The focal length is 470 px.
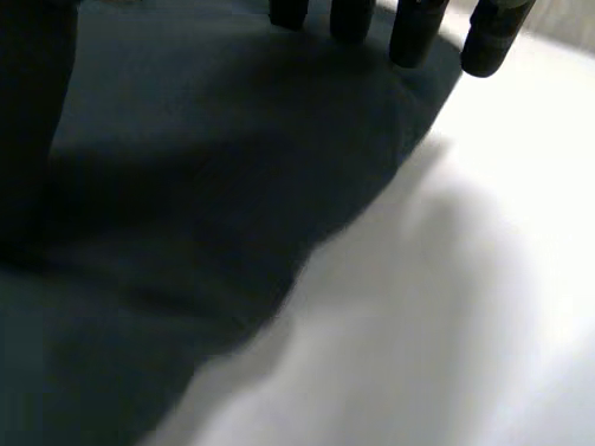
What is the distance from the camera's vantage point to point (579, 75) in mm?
429

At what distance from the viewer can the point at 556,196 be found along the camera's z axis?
9.00 inches

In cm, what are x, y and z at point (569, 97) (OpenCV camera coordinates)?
(20.5, -9.5, 36.3)

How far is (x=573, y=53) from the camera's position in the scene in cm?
50.0

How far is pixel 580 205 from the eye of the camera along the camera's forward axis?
22.7 cm

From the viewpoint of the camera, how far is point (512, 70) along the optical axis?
1.294ft

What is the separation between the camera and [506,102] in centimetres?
32.4

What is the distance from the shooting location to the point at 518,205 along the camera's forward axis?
0.215 metres

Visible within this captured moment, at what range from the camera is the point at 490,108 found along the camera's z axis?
30.8 centimetres

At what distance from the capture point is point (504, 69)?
393 mm
